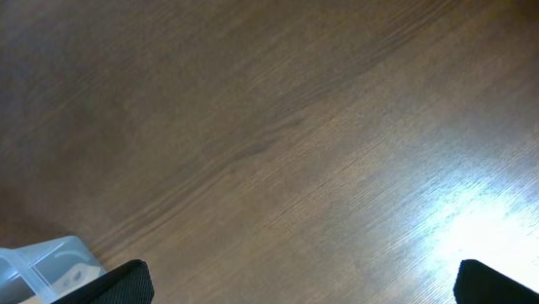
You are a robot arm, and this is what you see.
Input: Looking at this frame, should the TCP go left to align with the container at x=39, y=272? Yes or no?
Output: yes
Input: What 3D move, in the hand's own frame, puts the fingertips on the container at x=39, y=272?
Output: left 23.1 cm / down 13.4 cm / forward 13.8 cm
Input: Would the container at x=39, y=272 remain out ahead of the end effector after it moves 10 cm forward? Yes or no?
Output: yes
